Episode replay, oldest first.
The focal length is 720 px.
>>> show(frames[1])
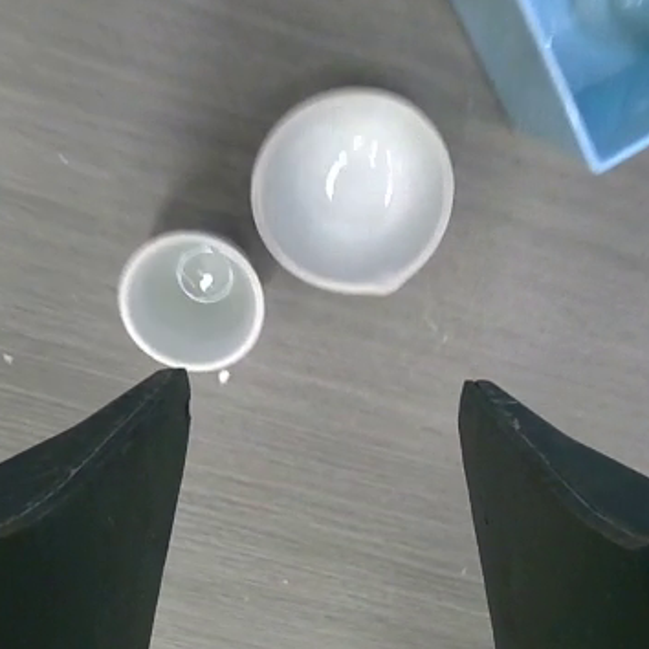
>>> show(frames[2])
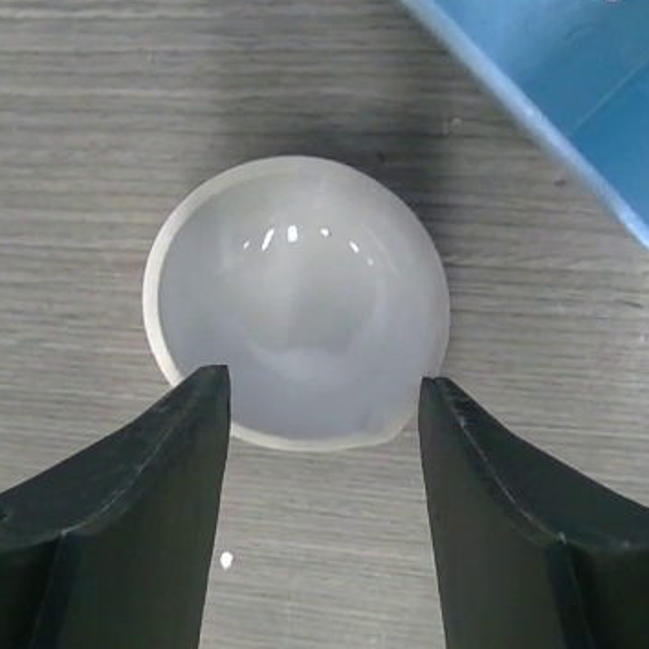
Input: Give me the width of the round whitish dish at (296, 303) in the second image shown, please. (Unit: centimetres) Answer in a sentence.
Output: Side to side, the width of the round whitish dish at (296, 303) in the second image shown is about 6.6 cm.
